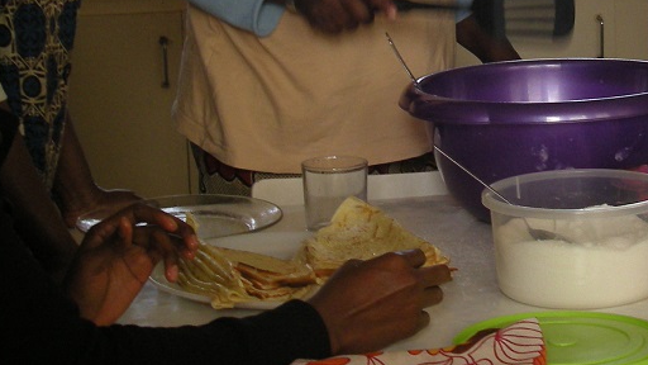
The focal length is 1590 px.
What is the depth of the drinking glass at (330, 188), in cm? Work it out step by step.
Edges: (315, 157), (315, 230)
Real size ≈ 8.4 cm
Size in pixels = 230 − 157 = 73 px
Depth = focal length × real size / size in pixels = 1590 × 8.4 / 73 = 183.0 cm
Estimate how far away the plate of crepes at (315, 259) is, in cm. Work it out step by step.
Edges: (155, 278), (428, 242)
Real size ≈ 28.2 cm
Size in pixels = √((428 − 155)² + (278 − 242)²) = 275 px
Depth = focal length × real size / size in pixels = 1590 × 28.2 / 275 = 163.0 cm
